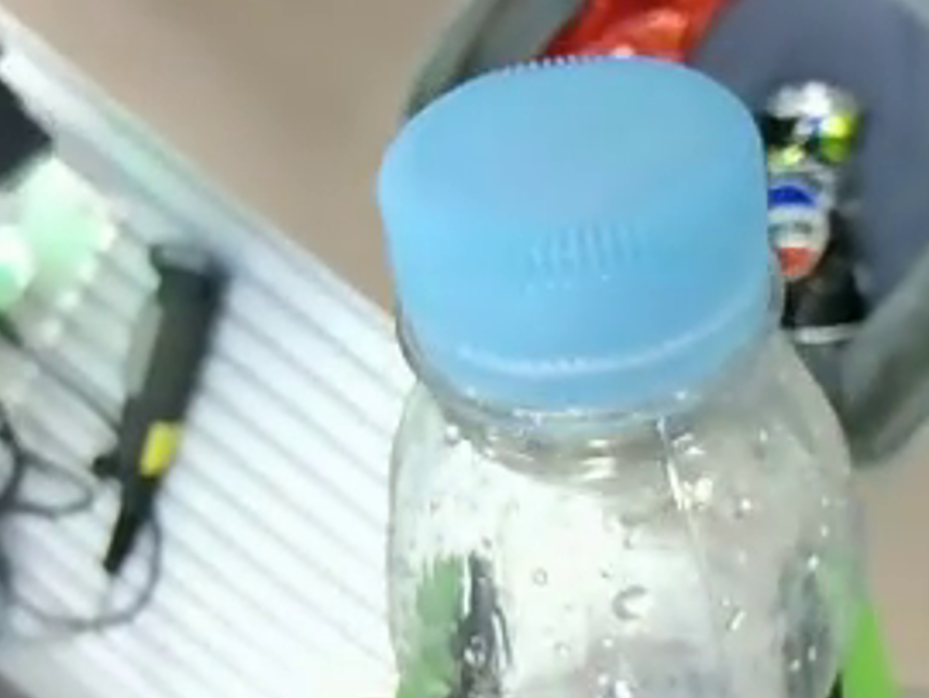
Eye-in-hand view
The distance between the lens and the bottle is 10.2 centimeters.
The width across the blue cap works out to 2.9 centimeters.
